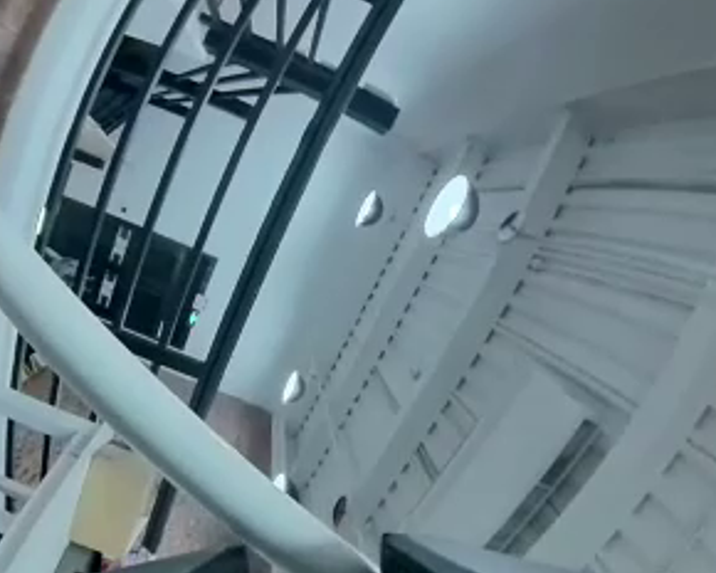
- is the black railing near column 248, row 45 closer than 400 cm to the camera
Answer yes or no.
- yes
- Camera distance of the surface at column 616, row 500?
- Roughly 142 cm from the viewpoint.
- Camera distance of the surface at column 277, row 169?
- Estimated at 568 cm.
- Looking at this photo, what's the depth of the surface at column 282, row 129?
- About 551 cm from the camera.
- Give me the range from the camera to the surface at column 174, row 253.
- That's 588 cm.
